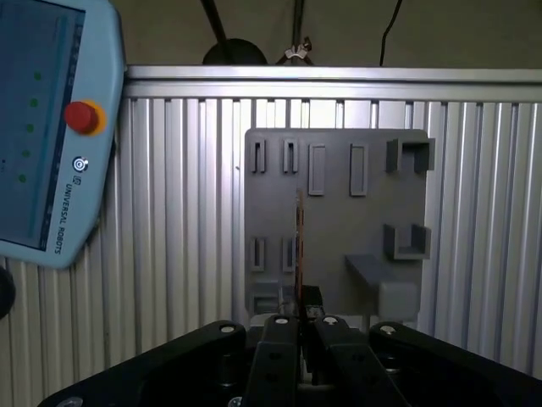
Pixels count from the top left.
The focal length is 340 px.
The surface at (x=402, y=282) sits 254 millimeters from the camera.
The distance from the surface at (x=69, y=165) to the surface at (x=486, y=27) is 1431 millimeters.
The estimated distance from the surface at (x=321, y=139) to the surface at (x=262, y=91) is 86 millimeters.
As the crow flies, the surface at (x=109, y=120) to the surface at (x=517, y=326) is 519 millimeters.
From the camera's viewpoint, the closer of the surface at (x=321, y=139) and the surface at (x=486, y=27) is the surface at (x=321, y=139).
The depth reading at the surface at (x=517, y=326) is 394 millimeters.
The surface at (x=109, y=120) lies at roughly 348 millimeters from the camera.
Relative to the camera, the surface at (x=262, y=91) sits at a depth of 380 millimeters.
